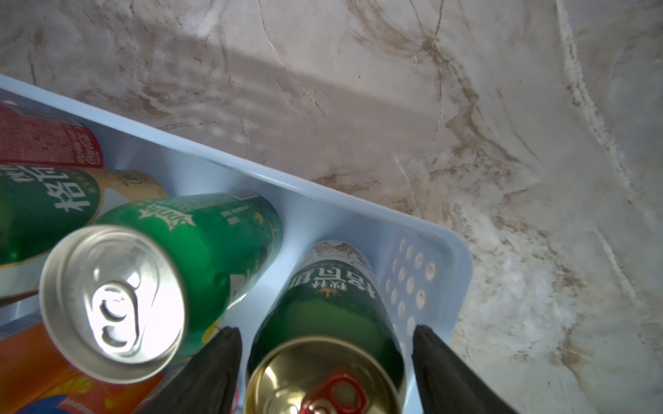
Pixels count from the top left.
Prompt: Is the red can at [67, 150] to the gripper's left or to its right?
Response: left

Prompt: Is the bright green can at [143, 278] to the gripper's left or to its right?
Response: left

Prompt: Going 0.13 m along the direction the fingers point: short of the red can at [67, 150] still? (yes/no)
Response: no

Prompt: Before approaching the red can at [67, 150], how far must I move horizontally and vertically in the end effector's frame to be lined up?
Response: 0.186 m to the left, then 0.047 m up

